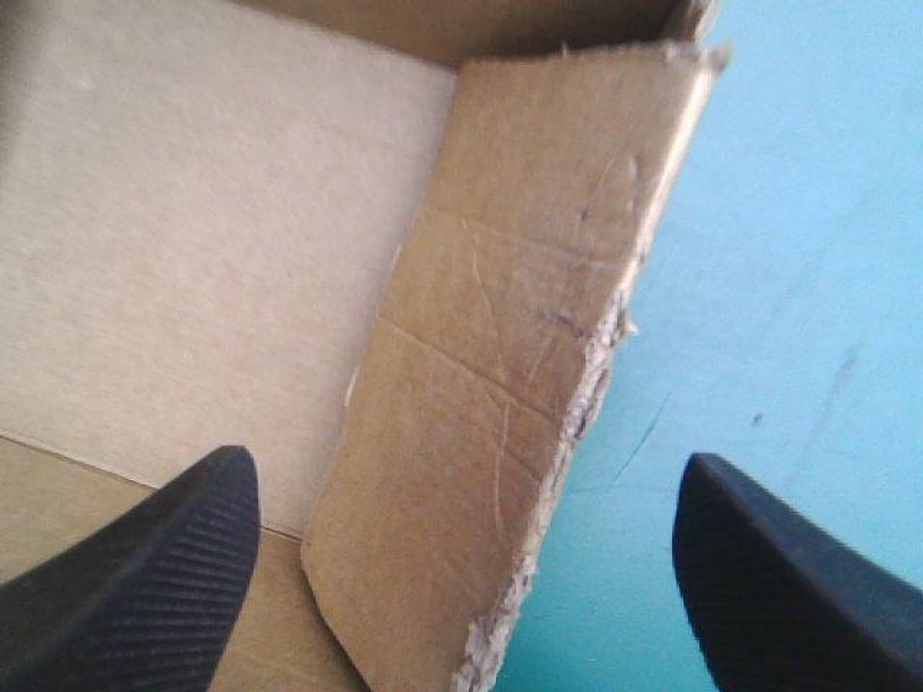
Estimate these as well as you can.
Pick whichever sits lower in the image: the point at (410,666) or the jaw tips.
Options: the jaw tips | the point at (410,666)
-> the point at (410,666)
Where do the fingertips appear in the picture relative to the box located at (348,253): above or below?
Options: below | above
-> below
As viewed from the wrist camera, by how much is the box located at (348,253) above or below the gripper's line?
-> Up by 0.4 cm.
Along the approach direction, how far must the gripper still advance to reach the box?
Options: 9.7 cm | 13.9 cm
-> 13.9 cm
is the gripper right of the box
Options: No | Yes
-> Yes
